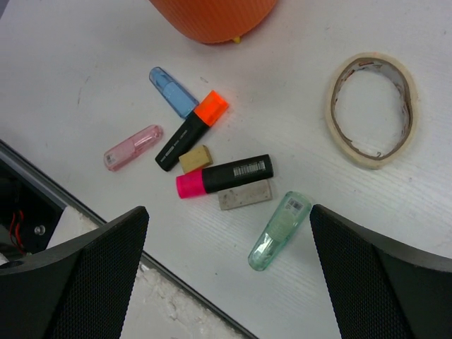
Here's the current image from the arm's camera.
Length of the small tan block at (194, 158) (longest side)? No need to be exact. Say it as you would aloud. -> four centimetres
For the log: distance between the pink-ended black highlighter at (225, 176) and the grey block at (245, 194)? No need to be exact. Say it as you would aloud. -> three centimetres
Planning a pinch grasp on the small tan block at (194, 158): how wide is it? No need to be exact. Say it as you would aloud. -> two centimetres
